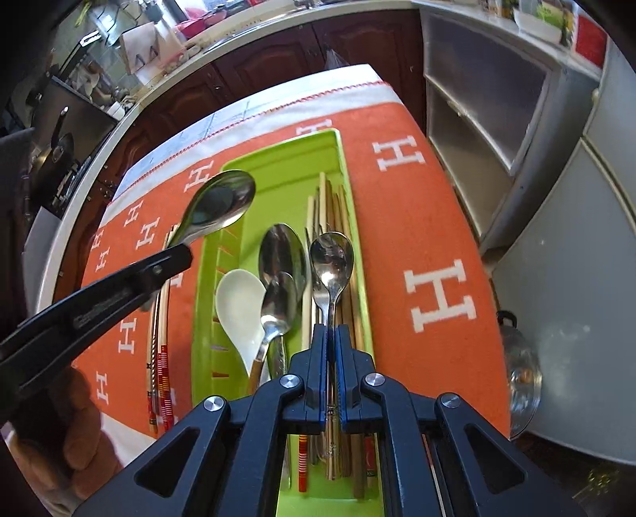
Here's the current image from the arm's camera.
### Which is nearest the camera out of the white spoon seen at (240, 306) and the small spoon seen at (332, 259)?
the small spoon

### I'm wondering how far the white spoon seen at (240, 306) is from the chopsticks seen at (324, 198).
about 0.114 m

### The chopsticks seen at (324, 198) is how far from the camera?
about 0.207 m

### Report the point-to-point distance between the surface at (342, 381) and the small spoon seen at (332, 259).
about 0.073 m

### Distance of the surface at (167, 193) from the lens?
about 0.305 m

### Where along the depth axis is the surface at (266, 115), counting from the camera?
about 0.313 m

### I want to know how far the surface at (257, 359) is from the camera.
about 0.155 m

